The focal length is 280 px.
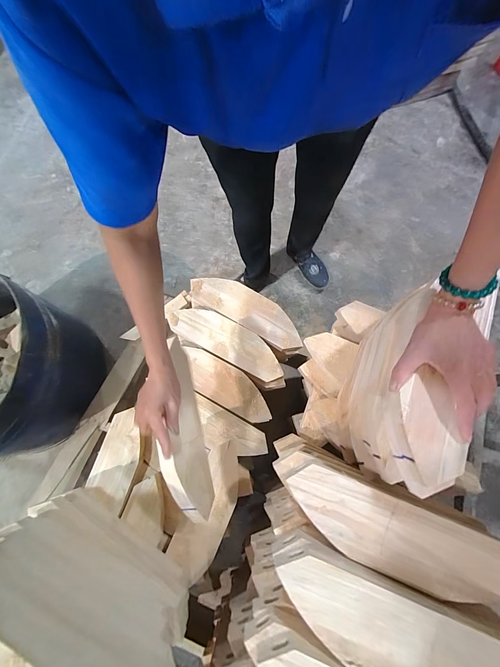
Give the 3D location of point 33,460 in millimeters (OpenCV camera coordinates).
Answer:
(-774, 454, 961)

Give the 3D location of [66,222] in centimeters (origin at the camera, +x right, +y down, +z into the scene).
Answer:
(-84.1, -50.5, 127.4)

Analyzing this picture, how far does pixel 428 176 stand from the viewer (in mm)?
1273

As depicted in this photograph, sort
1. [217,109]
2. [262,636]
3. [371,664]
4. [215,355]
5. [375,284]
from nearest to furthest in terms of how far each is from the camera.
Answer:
[217,109], [371,664], [262,636], [215,355], [375,284]

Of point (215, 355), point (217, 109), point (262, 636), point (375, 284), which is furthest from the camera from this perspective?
point (375, 284)

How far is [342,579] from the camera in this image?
34.1 centimetres

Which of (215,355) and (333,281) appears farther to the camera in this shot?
(333,281)

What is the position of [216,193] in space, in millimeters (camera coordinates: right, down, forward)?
(-153, -626, 1277)

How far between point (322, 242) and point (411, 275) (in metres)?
0.376

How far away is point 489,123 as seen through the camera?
4.398 feet

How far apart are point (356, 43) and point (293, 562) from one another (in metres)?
0.509

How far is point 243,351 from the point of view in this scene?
0.692 meters

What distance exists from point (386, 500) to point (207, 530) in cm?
37.5

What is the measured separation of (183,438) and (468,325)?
454 mm

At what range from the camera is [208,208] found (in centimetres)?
126.2

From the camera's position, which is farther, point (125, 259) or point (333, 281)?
point (333, 281)

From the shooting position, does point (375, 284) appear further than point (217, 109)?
Yes

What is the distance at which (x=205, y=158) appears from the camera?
127.5cm

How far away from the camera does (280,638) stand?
0.340 meters

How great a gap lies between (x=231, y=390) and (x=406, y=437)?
1.297 feet

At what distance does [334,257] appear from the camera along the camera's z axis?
1194 mm

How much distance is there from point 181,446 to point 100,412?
0.596m

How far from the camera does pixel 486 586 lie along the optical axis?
1.151ft
